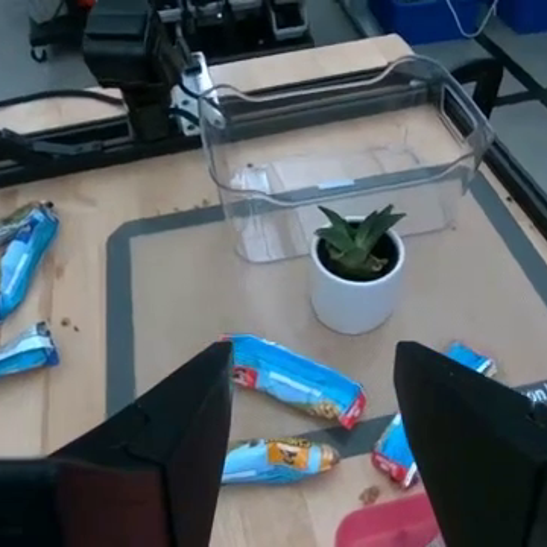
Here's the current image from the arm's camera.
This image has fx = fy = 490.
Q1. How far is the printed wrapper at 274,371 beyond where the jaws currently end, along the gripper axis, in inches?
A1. 9.6 in

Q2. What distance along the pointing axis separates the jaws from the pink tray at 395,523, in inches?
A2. 6.4 in

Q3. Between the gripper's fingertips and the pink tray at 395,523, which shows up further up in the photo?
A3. The gripper's fingertips

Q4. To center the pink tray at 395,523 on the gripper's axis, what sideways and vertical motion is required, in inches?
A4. Right 3.1 in; down 8.8 in

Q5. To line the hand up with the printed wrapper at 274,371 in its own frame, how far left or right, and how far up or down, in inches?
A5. Left 0.2 in; down 5.9 in

